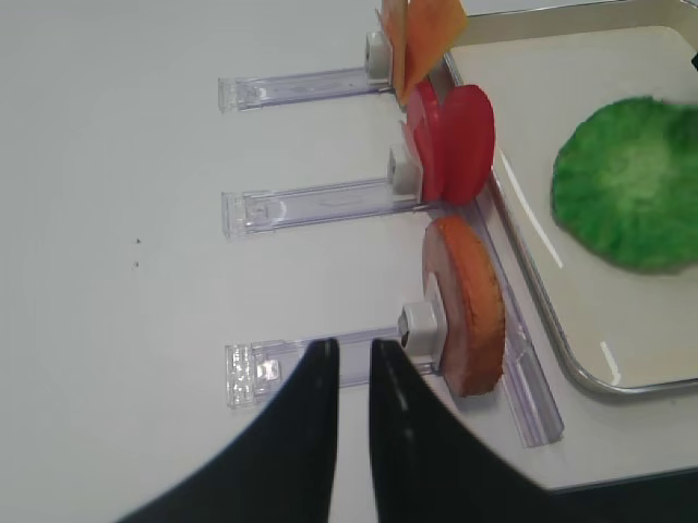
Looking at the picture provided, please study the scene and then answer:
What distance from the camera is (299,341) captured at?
1.029 ft

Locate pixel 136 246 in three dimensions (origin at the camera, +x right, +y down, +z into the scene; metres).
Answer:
(-0.142, 0.007, 0.358)

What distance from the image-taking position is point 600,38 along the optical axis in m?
0.43

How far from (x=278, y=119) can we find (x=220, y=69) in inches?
3.12

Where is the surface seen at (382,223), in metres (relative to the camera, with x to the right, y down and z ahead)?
(0.021, -0.009, 0.354)

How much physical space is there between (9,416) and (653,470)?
34.4 cm

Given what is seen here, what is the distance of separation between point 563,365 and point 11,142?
421 mm

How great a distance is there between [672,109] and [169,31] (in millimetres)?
403

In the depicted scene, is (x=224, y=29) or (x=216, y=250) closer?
(x=216, y=250)

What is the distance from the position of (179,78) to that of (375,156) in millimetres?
183

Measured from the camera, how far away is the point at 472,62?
1.414 feet

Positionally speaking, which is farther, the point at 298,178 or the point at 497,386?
the point at 298,178

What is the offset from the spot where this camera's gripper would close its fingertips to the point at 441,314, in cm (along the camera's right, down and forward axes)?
(4.4, 1.1, 14.5)

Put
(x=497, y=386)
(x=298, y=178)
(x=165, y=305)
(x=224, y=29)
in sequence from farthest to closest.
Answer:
(x=224, y=29), (x=298, y=178), (x=165, y=305), (x=497, y=386)

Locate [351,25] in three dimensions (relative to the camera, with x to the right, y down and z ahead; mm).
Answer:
(1, -187, 474)

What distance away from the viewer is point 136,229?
1.198 ft

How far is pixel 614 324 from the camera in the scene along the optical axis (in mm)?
304

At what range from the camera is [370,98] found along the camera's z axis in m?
0.42

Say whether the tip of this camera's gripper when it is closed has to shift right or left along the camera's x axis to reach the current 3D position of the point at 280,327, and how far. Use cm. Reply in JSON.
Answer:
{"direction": "left", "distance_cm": 4.2}

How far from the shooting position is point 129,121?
16.54 inches

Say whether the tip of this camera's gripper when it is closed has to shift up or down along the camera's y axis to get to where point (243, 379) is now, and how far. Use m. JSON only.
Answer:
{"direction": "down", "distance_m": 0.053}

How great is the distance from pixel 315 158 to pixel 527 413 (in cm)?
21.9

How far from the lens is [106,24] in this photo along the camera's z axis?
0.49 m

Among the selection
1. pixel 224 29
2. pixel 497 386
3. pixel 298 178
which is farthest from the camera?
pixel 224 29

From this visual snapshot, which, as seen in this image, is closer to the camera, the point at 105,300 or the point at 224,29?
the point at 105,300

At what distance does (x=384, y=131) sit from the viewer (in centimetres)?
40.2

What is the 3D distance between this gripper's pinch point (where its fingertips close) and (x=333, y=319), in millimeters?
199
